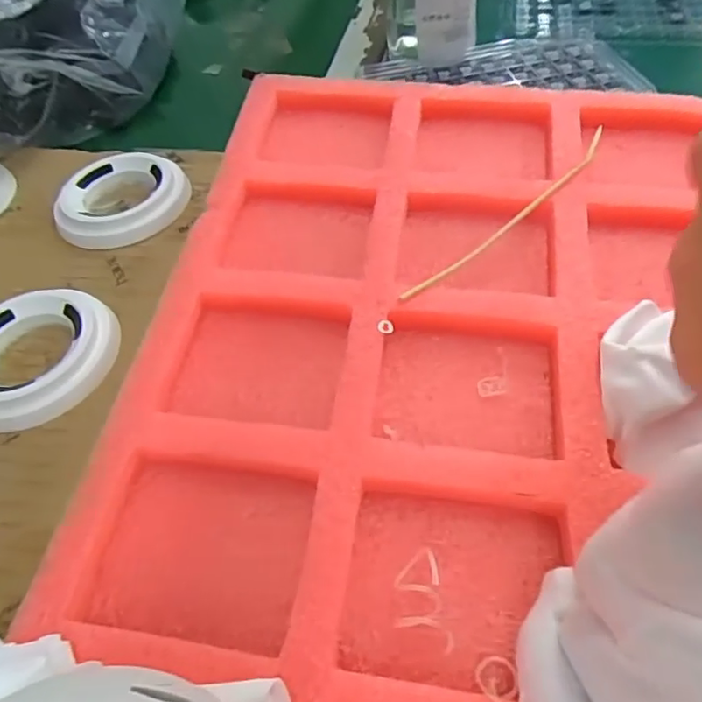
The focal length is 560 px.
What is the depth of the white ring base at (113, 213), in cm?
30.0
